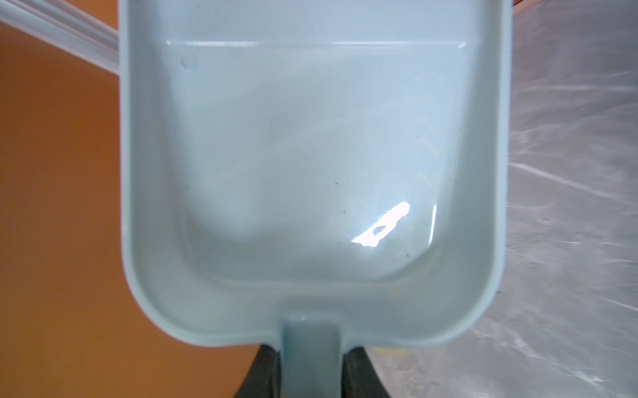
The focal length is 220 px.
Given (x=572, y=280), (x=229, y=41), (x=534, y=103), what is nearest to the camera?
(x=229, y=41)

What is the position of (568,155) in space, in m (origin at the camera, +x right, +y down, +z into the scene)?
(0.368, -0.053, 0.318)

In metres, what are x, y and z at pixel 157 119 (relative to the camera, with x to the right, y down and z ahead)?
(-0.057, -0.026, 0.082)

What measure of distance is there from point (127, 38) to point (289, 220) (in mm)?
79

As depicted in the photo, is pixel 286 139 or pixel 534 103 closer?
pixel 286 139

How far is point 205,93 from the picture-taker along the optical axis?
0.085 m

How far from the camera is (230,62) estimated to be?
0.084m

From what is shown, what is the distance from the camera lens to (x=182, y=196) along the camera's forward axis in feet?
0.297

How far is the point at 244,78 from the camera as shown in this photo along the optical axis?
0.084 metres

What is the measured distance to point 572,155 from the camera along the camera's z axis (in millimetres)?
315

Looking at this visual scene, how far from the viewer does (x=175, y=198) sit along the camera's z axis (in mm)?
90

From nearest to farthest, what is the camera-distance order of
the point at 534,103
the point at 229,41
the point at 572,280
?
the point at 229,41, the point at 572,280, the point at 534,103

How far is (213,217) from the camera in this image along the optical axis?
93 mm

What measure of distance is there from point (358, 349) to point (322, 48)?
99 millimetres

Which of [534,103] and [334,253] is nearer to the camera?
[334,253]

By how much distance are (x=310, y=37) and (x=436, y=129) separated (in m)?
0.057

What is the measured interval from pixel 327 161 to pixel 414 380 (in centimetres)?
47.8

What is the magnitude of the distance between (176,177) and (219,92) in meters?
0.036

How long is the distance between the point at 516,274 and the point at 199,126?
1.473 feet

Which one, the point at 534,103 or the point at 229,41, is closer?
the point at 229,41

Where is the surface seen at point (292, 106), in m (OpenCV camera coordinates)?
(-0.007, -0.032, 0.086)

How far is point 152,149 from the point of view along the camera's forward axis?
82 mm

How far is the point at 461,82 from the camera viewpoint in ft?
0.264
